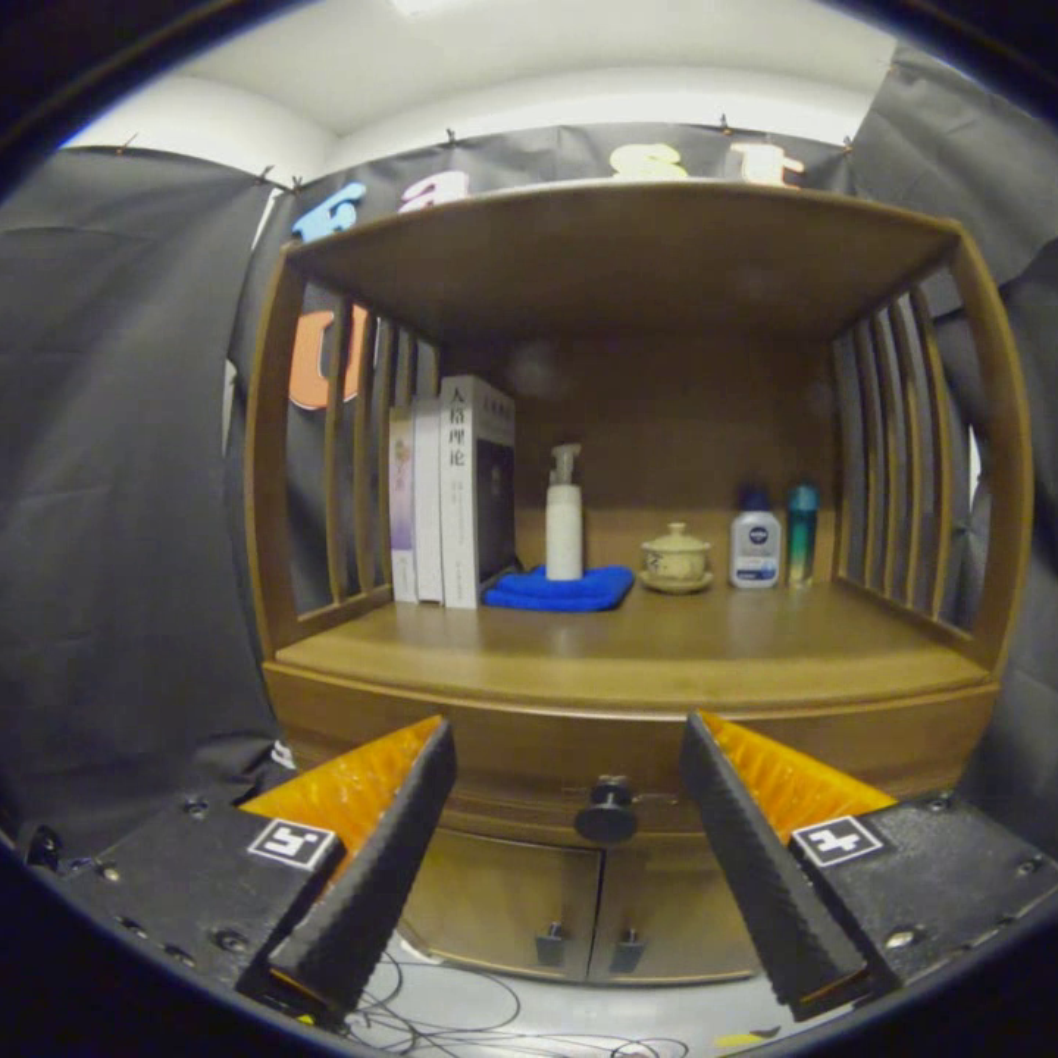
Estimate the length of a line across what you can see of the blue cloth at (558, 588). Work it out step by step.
Real size ≈ 14.8 cm
Edge pixels: (486, 590), (629, 588)
Size in pixels = √((629 - 486)² + (590 - 588)²) = 143 px
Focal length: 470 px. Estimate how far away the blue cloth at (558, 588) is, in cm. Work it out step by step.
Depth = focal length × real size / size in pixels = 470 × 14.8 / 143 = 48.6 cm
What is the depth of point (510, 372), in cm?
59.1
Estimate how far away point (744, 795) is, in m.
0.094
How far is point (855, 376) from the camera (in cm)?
47.0
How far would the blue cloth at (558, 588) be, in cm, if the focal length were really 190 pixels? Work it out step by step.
Depth = focal length × real size / size in pixels = 190 × 14.8 / 143 = 19.7 cm
